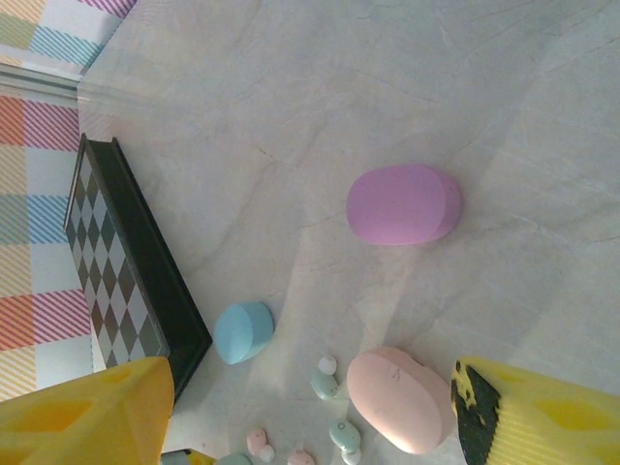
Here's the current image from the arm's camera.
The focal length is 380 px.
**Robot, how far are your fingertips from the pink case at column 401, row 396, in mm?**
approx. 121 mm

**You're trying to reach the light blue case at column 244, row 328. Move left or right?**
left

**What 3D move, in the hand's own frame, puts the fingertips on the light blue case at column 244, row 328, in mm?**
left: 49 mm, down: 120 mm, forward: 160 mm

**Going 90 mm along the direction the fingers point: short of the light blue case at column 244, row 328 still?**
yep

